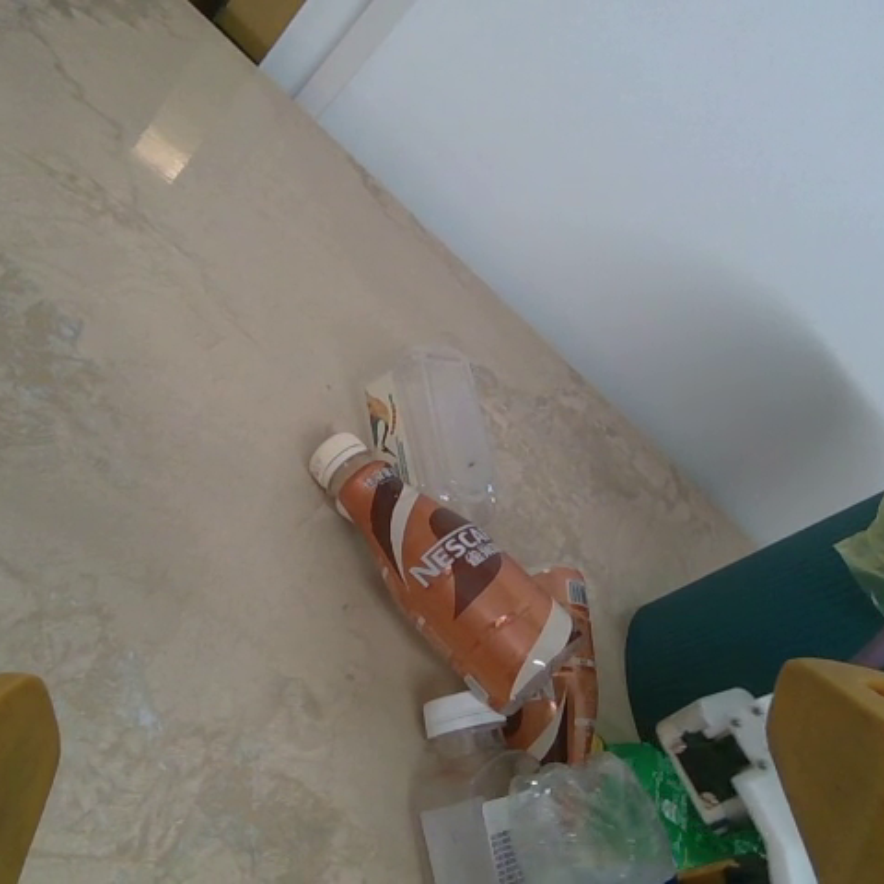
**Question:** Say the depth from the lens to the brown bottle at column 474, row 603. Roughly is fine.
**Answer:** In camera coordinates, the brown bottle at column 474, row 603 has a depth of 13 inches.

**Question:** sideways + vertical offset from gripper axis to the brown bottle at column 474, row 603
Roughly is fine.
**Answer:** To line the gripper up with the brown bottle at column 474, row 603 in its own frame, it should move 1 inch right and 6 inches down.

